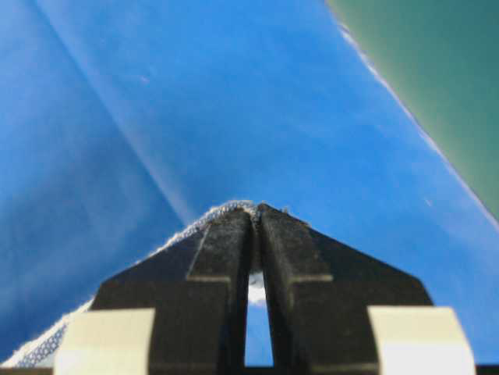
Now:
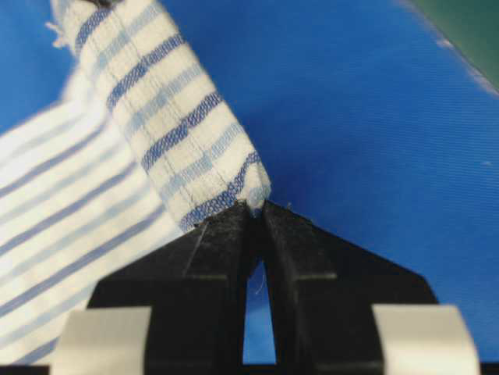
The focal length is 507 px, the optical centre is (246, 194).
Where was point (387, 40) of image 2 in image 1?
[358, 105]
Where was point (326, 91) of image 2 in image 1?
[312, 143]
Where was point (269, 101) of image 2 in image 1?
[269, 149]
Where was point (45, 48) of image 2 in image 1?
[88, 95]
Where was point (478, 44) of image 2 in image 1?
[423, 112]
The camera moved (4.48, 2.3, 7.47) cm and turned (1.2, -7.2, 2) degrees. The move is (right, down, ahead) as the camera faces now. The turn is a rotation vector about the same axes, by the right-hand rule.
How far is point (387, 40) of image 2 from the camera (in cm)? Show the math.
Match in image 1: (358, 105)
Lens distortion: small
Corrected for the turn = (358, 105) rotated by (-1.2, 7.2, -2) degrees = (423, 108)
Shift in y = 108 - 40 = 68 px
Pixels from centre = 108 - 194 = -86 px
Depth = (focal length · move down - pixels from centre · move ahead) / shift = (507 · 2.3 - (-86) · 7.47) / 68 = (1166.1 - (-642.42)) / 68 = 1808.52 / 68 = 26.6 cm
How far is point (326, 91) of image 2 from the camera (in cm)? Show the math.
Match in image 1: (312, 143)
Lens distortion: small
Corrected for the turn = (312, 143) rotated by (-1.2, 7.2, -2) degrees = (376, 149)
Shift in y = 149 - 91 = 58 px
Pixels from centre = 149 - 194 = -45 px
Depth = (focal length · move down - pixels from centre · move ahead) / shift = (507 · 2.3 - (-45) · 7.47) / 58 = (1166.1 - (-336.15)) / 58 = 1502.25 / 58 = 25.9 cm
